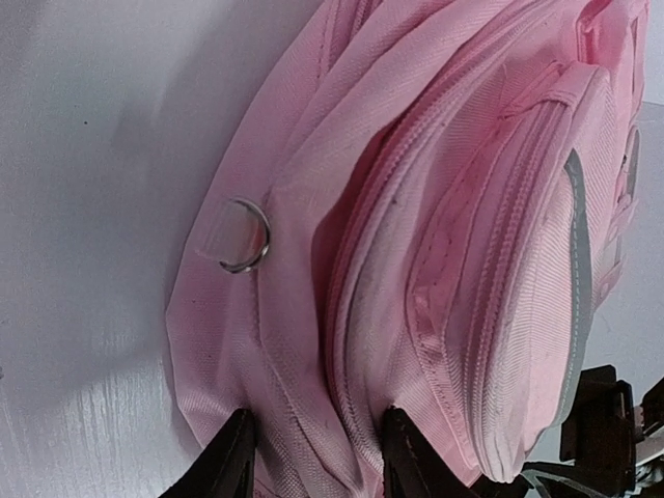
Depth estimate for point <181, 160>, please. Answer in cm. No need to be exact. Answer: about 9 centimeters
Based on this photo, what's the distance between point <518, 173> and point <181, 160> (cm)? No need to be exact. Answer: about 9 centimeters
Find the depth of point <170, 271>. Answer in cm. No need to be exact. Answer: about 10 centimeters
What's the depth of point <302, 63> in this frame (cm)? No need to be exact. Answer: about 9 centimeters
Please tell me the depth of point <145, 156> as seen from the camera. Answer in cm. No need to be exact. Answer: about 8 centimeters
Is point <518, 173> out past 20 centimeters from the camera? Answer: no
